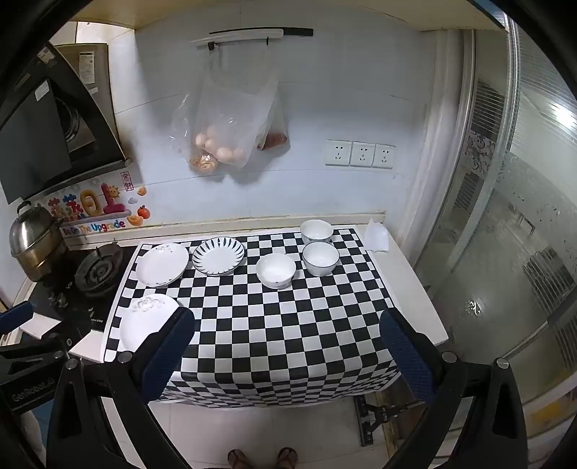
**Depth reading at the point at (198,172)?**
685 mm

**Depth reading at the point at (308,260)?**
658 mm

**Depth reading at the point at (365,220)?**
860 mm

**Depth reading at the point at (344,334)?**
515 mm

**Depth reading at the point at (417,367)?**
71 mm

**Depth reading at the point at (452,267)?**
594 mm

